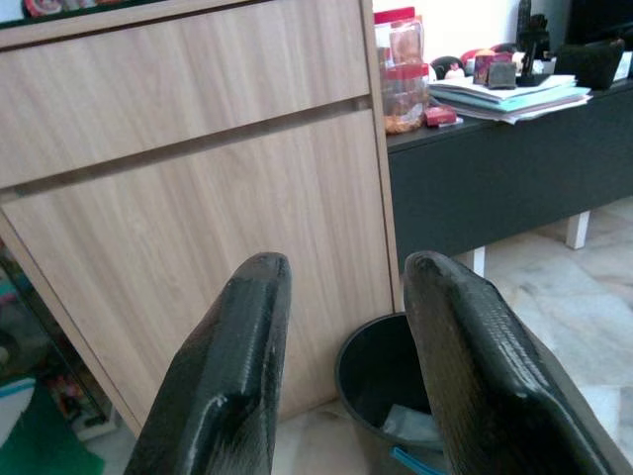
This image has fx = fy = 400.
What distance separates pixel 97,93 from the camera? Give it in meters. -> That's 0.53 m.
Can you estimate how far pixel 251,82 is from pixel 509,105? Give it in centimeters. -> roughly 61 cm
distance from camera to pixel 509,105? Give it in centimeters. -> Estimated at 88 cm.
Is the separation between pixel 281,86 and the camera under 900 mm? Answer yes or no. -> yes
